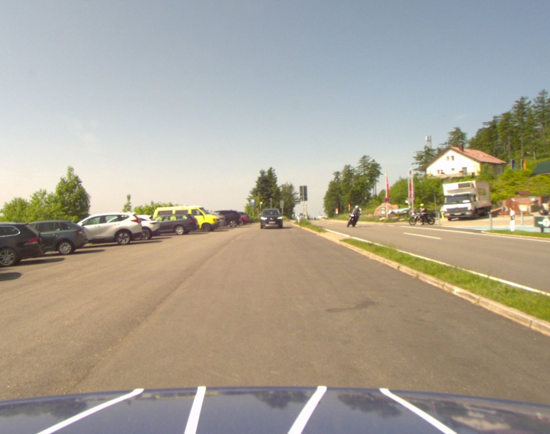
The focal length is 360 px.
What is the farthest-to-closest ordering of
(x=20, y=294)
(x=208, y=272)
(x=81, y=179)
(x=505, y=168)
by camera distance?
(x=505, y=168), (x=81, y=179), (x=208, y=272), (x=20, y=294)

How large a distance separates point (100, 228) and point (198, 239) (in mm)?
5543

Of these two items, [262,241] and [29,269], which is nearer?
[29,269]

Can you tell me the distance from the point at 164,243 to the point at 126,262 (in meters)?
6.25

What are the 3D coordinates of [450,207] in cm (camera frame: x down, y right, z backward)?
(-93, 1598, -3829)

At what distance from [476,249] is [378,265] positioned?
538 cm

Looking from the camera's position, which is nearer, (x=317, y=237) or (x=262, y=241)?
(x=262, y=241)

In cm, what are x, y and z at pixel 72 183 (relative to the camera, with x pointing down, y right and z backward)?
(-232, -1415, -2233)

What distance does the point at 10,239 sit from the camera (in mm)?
10002

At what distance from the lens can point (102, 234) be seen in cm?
1598

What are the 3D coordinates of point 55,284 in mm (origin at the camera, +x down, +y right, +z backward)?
(1646, -5289, -7685)

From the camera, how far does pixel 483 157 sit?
272 ft

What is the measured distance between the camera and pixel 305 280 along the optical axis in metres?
8.33

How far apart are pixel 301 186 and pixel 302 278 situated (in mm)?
22052

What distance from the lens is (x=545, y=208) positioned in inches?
1512

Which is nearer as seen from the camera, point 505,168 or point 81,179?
point 81,179

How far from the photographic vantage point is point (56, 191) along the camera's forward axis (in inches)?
865

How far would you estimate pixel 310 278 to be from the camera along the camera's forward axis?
8.58m

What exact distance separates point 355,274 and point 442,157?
280ft

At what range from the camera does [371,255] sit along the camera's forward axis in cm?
1146

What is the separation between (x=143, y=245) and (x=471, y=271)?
13.3 meters

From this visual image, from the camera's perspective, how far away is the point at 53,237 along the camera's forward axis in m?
12.6

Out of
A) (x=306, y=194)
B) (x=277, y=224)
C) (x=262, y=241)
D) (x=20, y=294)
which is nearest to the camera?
(x=20, y=294)
